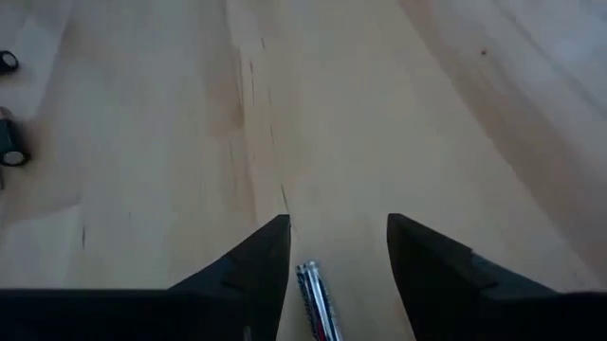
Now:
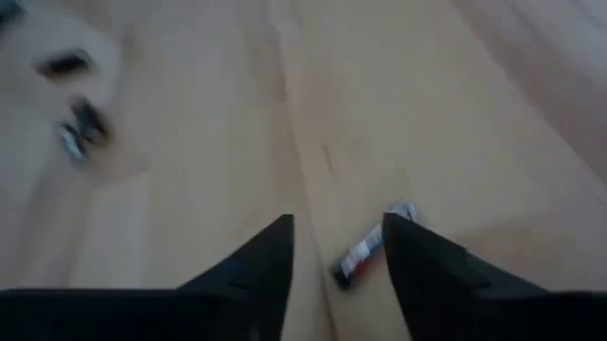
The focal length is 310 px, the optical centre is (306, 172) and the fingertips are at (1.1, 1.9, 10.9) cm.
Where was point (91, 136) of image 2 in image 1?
[9, 161]
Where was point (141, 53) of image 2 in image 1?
[84, 50]
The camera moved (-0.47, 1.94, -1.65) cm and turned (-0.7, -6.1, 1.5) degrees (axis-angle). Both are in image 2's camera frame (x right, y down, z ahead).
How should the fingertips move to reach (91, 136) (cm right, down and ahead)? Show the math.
In image 1: (9, 161)
Lens distortion: small
Without the rotation = (9, 161) rotated by (0.7, 6.1, -1.5) degrees = (66, 165)
Parallax in y = 165 - 136 = 29 px
Pixels from centre = 165 - 172 = -7 px
Depth = (focal length * move down - pixels from centre * move ahead) / parallax = (310 * 1.94 - (-7) * (-1.65)) / 29 = (601.4 - 11.55) / 29 = 589.85 / 29 = 20.3 cm
Right of the camera ≈ -14.3 cm
Down from the camera ≈ -2.4 cm
Offset = (right, down, depth) - fingertips = (-14.3, -2.4, 20.3) - (1.1, 1.9, 10.9) = (-15.4, -4.3, 9.4) cm
Between the fingers? no
